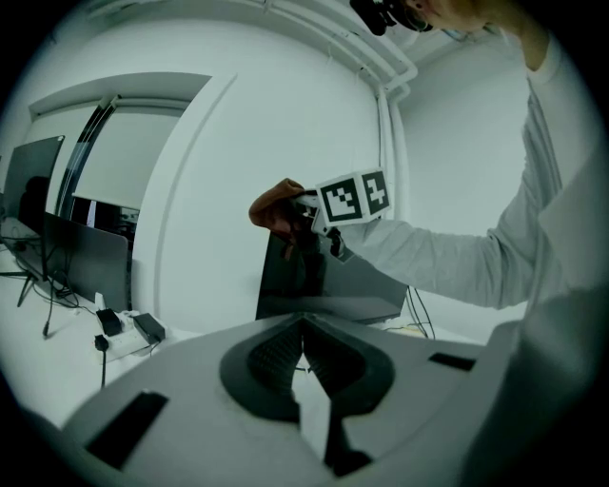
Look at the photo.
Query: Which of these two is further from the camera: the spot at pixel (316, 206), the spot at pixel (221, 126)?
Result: the spot at pixel (221, 126)
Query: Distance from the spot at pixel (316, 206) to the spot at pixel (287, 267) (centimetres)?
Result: ~16.5 cm
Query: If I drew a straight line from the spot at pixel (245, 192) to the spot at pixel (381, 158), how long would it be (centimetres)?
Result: ~90.5 cm
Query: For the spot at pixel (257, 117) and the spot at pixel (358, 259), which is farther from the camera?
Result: the spot at pixel (257, 117)
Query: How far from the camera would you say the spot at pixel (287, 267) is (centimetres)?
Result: ~33.4 cm
